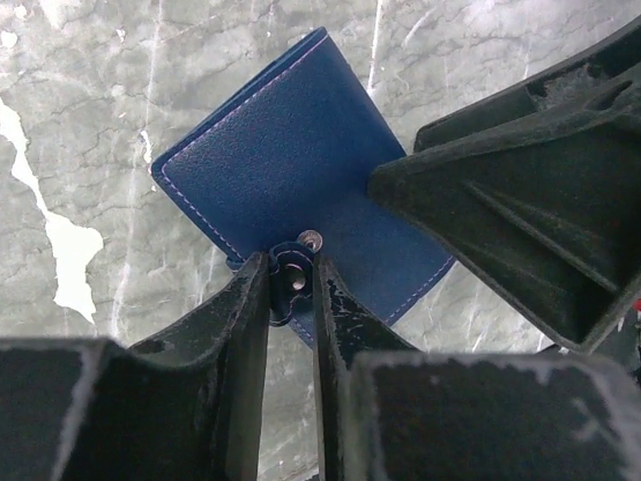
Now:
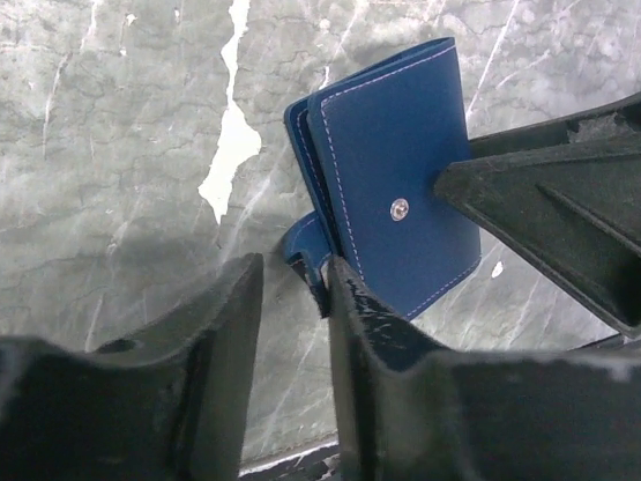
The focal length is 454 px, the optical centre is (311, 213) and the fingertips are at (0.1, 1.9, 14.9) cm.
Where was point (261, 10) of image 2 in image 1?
[35, 115]
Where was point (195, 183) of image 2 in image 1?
[49, 297]
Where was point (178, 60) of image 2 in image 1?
out of view
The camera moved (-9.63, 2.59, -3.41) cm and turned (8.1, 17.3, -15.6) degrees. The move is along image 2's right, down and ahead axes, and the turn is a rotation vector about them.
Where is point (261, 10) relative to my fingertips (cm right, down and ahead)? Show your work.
Same point in image 1: (35, 115)
Lens distortion: small
Without the rotation = (35, 115) rotated by (-8.1, -17.3, 15.6) degrees = (-143, 56)
Shift in x = -143 − 261 = -404 px
Pixels from centre = -143 − 311 = -454 px
Depth = (focal length × move right − pixels from centre × move ahead) ÷ shift = (454 × (-9.63) − (-454) × (-3.41)) ÷ (-404) = (-4372.02 − 1548.14) ÷ (-404) = -5920.16 ÷ (-404) = 14.7 cm
Right of the camera = (x − centre x) × depth ÷ focal length = (261 − 311) × 14.7 ÷ 454 = -1.6 cm
Down from the camera = (y − centre y) × depth ÷ focal length = (10 − 213) × 14.7 ÷ 454 = -6.6 cm
Offset = (right, down, depth) − fingertips = (-1.6, -6.6, 14.7) − (0.1, 1.9, 14.9) = (-1.7, -8.5, -0.2) cm
If I closed now, would that point be between the fingertips? no
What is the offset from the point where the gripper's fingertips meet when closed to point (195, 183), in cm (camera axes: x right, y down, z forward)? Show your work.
Same point in image 1: (49, 297)
Lens distortion: small
Without the rotation = (49, 297) rotated by (-8.1, -17.3, 15.6) degrees = (-223, 278)
Shift in x = -223 − 195 = -418 px
Pixels from centre = -223 − 311 = -534 px
Depth = (focal length × move right − pixels from centre × move ahead) ÷ shift = (454 × (-9.63) − (-534) × (-3.41)) ÷ (-418) = (-4372.02 − 1820.94) ÷ (-418) = -6192.96 ÷ (-418) = 14.8 cm
Right of the camera = (x − centre x) × depth ÷ focal length = (195 − 311) × 14.8 ÷ 454 = -3.8 cm
Down from the camera = (y − centre y) × depth ÷ focal length = (183 − 213) × 14.8 ÷ 454 = -1.0 cm
Offset = (right, down, depth) − fingertips = (-3.8, -1.0, 14.8) − (0.1, 1.9, 14.9) = (-3.9, -2.9, -0.1) cm
If I closed now, would that point be between the fingertips? no
